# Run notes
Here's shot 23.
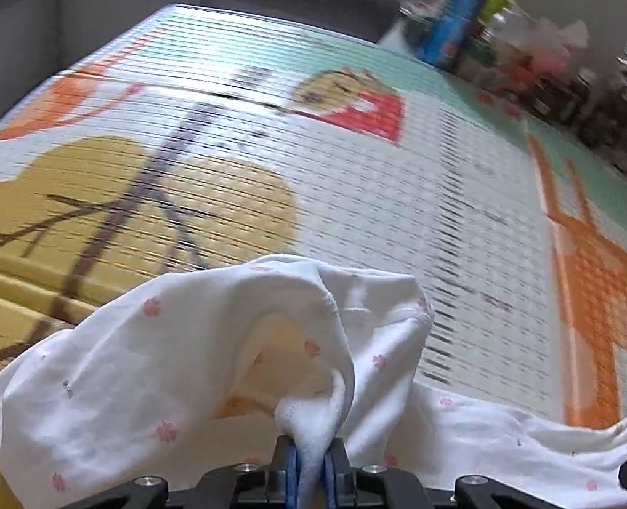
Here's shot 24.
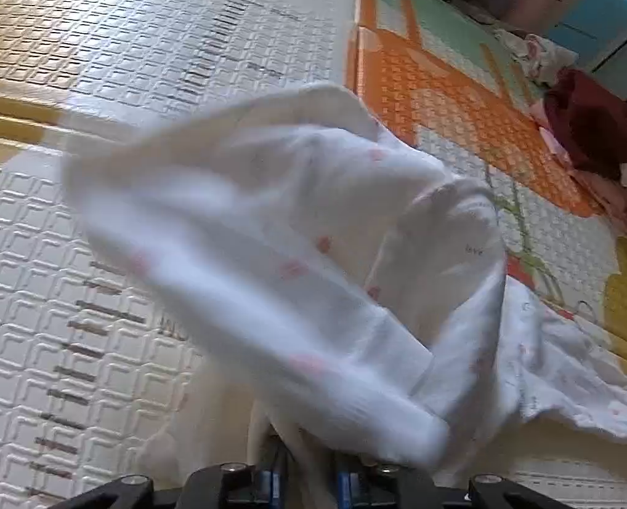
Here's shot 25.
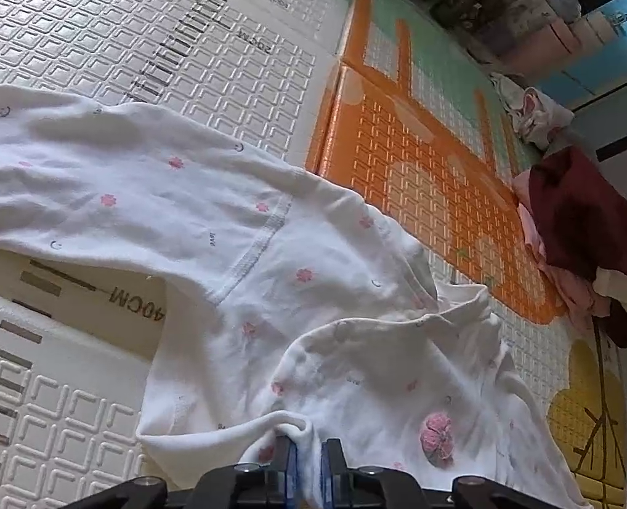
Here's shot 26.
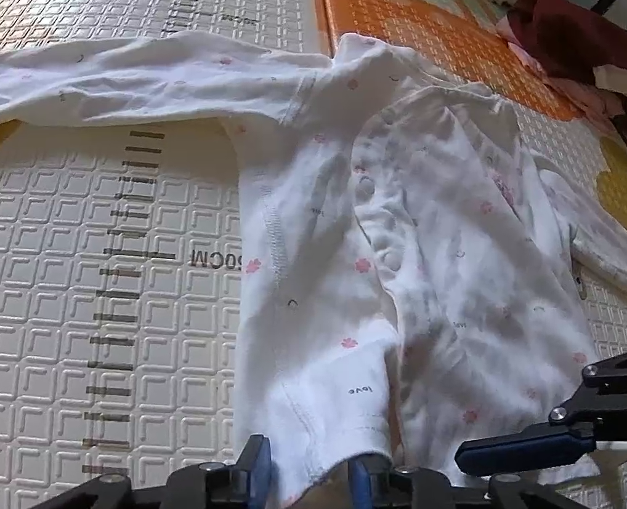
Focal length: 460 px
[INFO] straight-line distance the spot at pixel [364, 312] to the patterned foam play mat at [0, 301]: 16.6 cm
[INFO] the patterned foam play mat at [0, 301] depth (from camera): 16.5 cm
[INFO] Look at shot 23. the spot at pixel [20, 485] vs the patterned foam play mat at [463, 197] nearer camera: The spot at pixel [20, 485]
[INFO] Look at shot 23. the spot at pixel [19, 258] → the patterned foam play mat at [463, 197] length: 38.6 cm
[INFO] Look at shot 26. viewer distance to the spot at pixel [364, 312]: 21.3 cm
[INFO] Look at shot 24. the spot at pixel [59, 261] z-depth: 19.9 cm
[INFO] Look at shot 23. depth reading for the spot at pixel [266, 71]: 54.3 cm
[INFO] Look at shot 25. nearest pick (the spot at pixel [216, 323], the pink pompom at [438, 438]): The spot at pixel [216, 323]
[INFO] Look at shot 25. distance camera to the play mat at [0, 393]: 14.1 cm
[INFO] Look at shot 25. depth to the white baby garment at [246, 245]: 22.9 cm
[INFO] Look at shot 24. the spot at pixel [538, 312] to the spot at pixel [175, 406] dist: 25.5 cm
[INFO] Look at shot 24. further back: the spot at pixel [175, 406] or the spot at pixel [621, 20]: The spot at pixel [621, 20]
